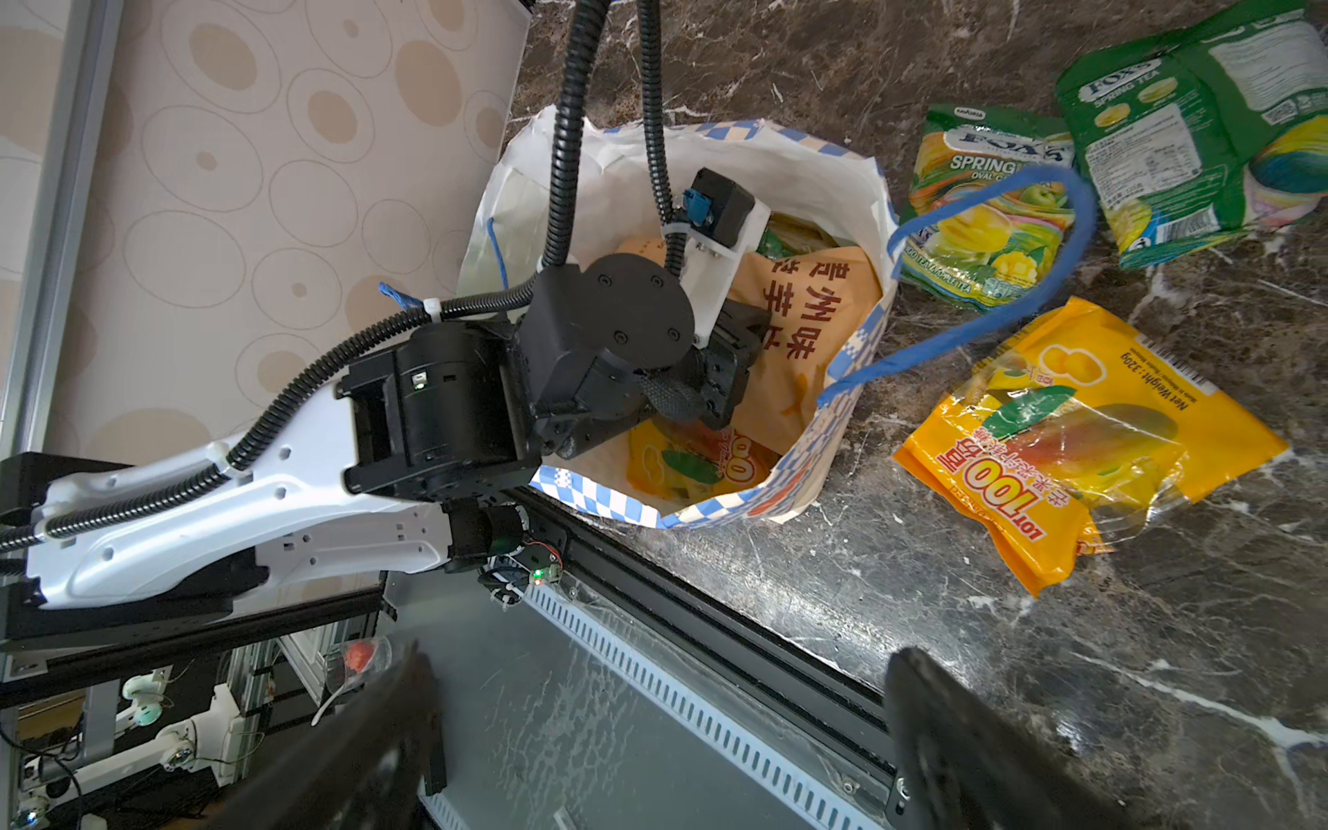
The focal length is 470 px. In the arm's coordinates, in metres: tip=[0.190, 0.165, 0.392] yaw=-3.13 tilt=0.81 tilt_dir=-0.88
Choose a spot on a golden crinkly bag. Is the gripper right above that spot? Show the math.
Golden crinkly bag: pixel (1081, 436)
Going straight down, the gripper lands at: (895, 520)
Gap right in the image ≈ 0.122 m
Gap up in the image ≈ 0.061 m
Image right, in the arm's axes = (cos(yaw), sin(yaw)) = (cos(-3.13), sin(-3.13)) = (-1.000, -0.012)
Image up, in the arm's axes = (-sin(yaw), cos(yaw)) = (0.012, -1.000)
Move = gap right × image right + gap up × image up = 0.122 × (-1.000, -0.012) + 0.061 × (0.012, -1.000) = (-0.121, -0.062) m
New position = tip + move = (0.190, 0.165) + (-0.121, -0.062) = (0.069, 0.103) m
Length of the move = √((-0.121)² + (-0.062)²) = 0.136 m
Lined up (within 0.02 m)? 0.136 ≥ 0.02, so no
